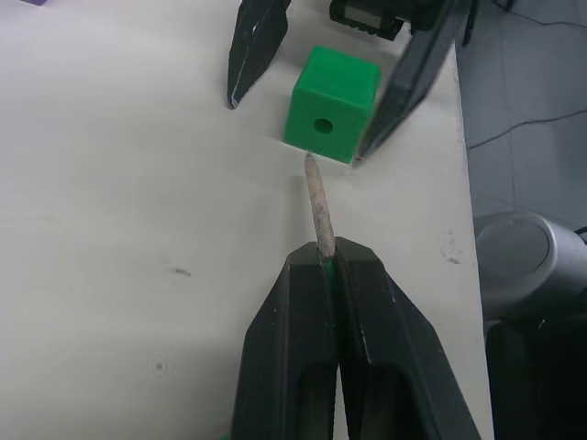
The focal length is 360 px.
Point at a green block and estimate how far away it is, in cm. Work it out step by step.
Position in the image: (333, 96)
Edge pixels: (316, 152), (348, 55)
Size in the image = sqrt((348 - 316)**2 + (152 - 55)**2) = 102 px
Physical size ~ 4.0 cm
Depth = focal length * physical size / size in the image = 360 * 4.0 / 102 = 14.1 cm
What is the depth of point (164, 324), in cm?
11.0
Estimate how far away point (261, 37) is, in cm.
15.5
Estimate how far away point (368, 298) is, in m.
0.07
